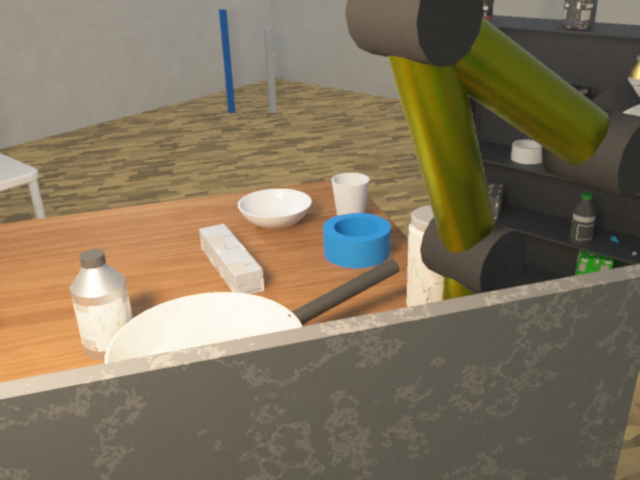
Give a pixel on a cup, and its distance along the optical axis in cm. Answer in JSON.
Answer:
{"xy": [350, 194], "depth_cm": 116.3}

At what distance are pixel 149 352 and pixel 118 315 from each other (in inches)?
2.53

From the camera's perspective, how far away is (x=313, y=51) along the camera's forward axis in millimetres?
4843

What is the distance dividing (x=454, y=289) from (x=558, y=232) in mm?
1488

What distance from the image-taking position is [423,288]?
2.922 ft

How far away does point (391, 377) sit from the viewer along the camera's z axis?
0.552 metres

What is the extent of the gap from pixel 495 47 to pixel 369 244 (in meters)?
0.518

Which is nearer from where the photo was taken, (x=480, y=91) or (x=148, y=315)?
(x=480, y=91)

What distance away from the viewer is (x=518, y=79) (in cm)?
56.6

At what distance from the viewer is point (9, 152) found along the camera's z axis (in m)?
3.678

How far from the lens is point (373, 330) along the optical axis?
52.5 cm

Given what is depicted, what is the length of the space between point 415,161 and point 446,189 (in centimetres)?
275.7

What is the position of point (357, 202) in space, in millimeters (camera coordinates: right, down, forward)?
(67, -67, 1175)

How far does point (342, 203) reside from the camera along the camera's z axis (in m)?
1.179

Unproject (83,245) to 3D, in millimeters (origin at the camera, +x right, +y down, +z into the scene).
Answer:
(-418, 10, 1156)

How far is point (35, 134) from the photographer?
387.0 centimetres

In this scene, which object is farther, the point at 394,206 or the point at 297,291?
the point at 394,206

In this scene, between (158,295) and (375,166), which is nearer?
(158,295)
